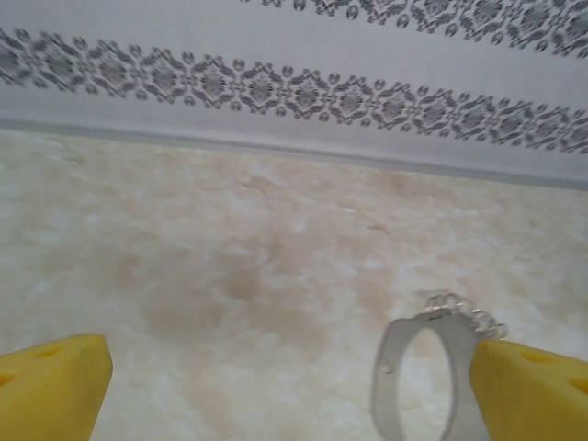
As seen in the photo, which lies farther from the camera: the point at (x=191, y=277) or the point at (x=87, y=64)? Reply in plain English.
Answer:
Seen from the camera, of the point at (x=191, y=277) and the point at (x=87, y=64) the further one is the point at (x=87, y=64).
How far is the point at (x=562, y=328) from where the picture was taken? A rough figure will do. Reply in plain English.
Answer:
The estimated depth of the point at (x=562, y=328) from the camera is 38cm.
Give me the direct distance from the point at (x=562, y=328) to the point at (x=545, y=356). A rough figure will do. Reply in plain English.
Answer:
The actual distance between the point at (x=562, y=328) and the point at (x=545, y=356) is close to 39cm.
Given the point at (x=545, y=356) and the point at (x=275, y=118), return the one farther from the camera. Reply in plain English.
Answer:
When the point at (x=545, y=356) and the point at (x=275, y=118) are compared by camera distance, the farther is the point at (x=275, y=118).
